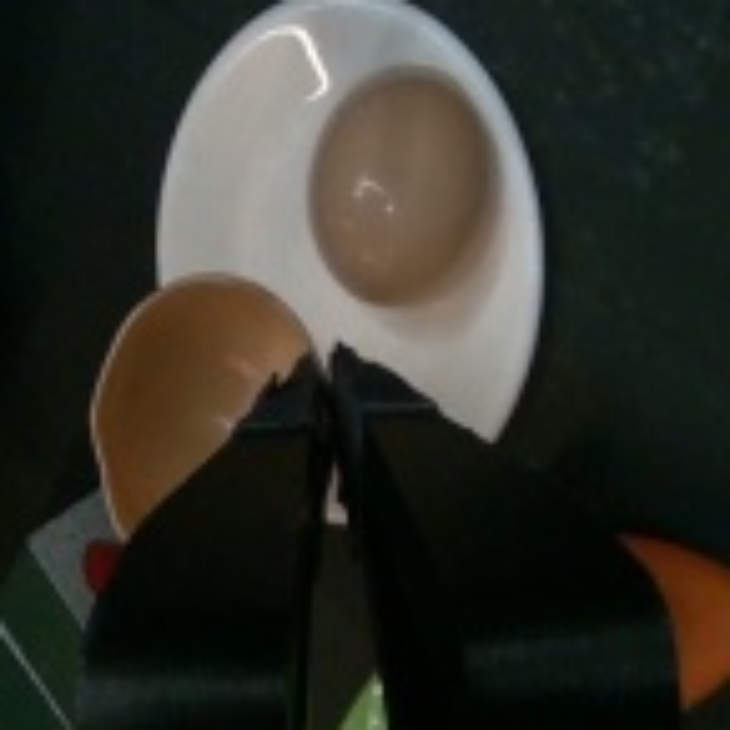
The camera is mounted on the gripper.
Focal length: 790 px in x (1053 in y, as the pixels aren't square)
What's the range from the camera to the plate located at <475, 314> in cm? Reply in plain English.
The plate located at <475, 314> sits about 18.9 centimeters away.
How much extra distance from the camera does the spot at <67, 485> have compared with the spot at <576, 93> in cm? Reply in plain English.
6.9 centimeters, approximately.
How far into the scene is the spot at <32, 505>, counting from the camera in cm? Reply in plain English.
It's 25.6 centimeters away.
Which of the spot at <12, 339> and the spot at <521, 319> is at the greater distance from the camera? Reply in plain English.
The spot at <12, 339> is further away.
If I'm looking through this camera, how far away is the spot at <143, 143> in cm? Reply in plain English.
It's roughly 22.0 centimeters from the lens.
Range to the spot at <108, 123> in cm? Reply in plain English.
Around 22.3 centimeters.
